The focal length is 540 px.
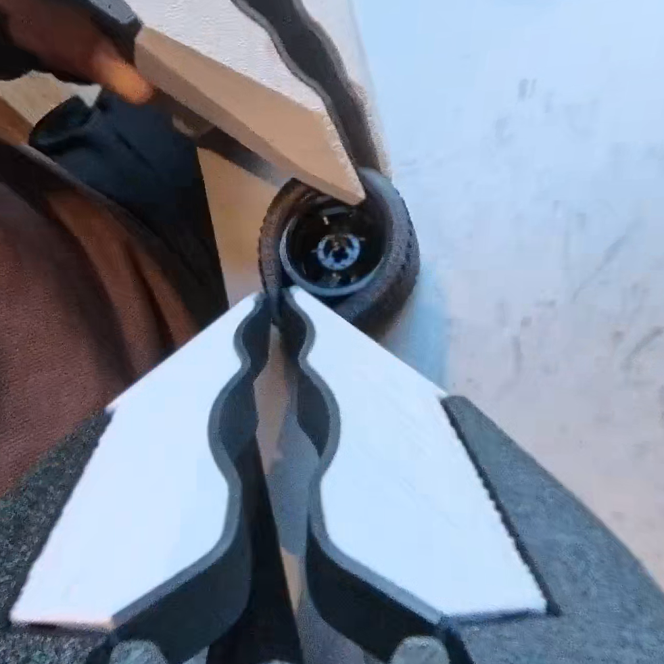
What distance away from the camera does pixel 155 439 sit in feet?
0.283

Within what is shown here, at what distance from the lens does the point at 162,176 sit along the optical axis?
29.6 centimetres

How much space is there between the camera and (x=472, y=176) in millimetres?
168

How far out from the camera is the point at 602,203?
0.525 ft

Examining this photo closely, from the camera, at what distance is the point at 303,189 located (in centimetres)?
15.2

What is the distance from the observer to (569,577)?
7.0 centimetres

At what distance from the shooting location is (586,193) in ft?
0.530

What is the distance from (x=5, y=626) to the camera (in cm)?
5.7
